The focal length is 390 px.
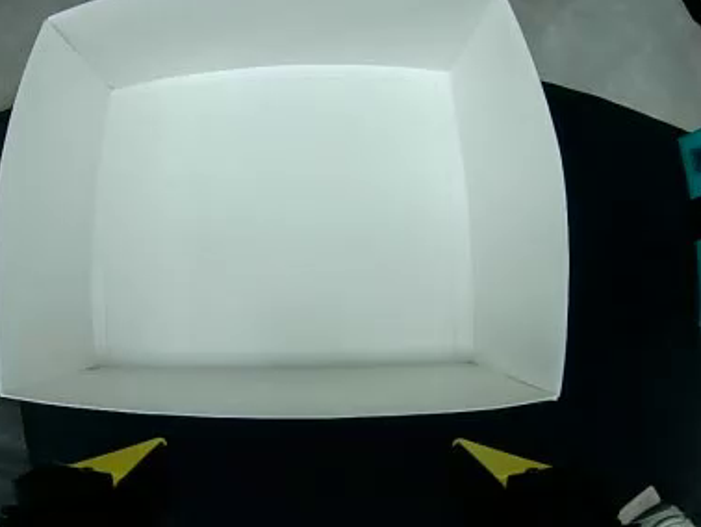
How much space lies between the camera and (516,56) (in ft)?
0.81

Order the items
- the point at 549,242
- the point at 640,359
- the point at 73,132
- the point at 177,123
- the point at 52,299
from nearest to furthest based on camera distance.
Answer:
the point at 549,242, the point at 52,299, the point at 73,132, the point at 177,123, the point at 640,359

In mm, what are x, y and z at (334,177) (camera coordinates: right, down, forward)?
(-14, -80, 356)

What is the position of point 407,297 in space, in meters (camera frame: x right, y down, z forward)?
(0.051, 0.031, 0.352)

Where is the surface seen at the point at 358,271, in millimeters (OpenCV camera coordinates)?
(7, 7, 350)

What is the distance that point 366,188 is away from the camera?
1.174 feet

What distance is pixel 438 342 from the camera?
0.35 m

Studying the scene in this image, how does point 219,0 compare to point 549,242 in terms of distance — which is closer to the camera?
point 549,242

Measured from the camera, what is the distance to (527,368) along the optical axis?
25.4 centimetres

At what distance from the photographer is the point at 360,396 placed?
0.793ft

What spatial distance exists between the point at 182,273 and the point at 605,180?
47.7 centimetres

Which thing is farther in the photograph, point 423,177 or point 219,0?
point 423,177

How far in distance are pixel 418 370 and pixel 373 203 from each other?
0.15 meters

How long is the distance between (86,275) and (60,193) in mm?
86

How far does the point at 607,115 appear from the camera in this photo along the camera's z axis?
40.5 cm

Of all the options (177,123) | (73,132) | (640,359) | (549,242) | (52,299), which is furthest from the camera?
(640,359)

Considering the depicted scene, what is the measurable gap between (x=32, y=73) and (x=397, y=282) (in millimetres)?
369

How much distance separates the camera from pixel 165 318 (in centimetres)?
32.8

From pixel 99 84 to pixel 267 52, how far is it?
0.591ft

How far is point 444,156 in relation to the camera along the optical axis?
0.37 metres

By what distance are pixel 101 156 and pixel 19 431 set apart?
1.079ft

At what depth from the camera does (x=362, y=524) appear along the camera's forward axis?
12.90 inches
